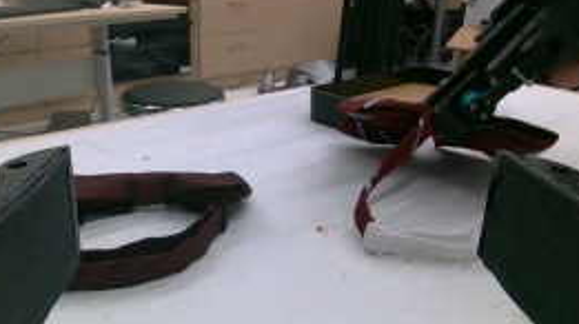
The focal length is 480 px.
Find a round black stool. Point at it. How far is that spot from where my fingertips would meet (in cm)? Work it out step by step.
Where the fingertips would meet: pixel (272, 180), depth ≈ 11.4 cm
Round black stool: pixel (156, 96), depth ≈ 140.9 cm
Ahead = object depth − fingertip depth = 140.9 − 11.4 = 129.5 cm
Right of the fingertips ≈ -22.8 cm
Down from the fingertips ≈ -15.9 cm
Total distance = √(ahead² + right² + down²) = √(129.5² + (-22.8)² + (-15.9)²) = 132.4 cm
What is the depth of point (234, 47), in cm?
312.4
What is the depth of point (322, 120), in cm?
44.4
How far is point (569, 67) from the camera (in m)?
0.268
